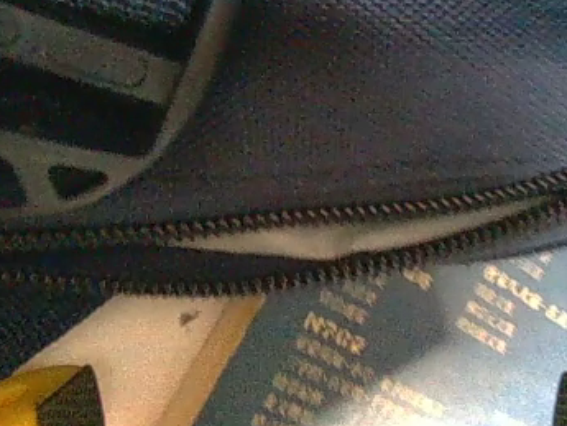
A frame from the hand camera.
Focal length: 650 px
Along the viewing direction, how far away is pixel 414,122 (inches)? 3.3 in.
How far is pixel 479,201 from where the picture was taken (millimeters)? 92 mm.
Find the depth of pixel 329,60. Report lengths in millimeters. 76 mm.
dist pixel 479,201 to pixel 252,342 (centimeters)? 4.0 cm.
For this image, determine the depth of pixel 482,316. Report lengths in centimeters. 11.3 cm.
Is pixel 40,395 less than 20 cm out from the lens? Yes.
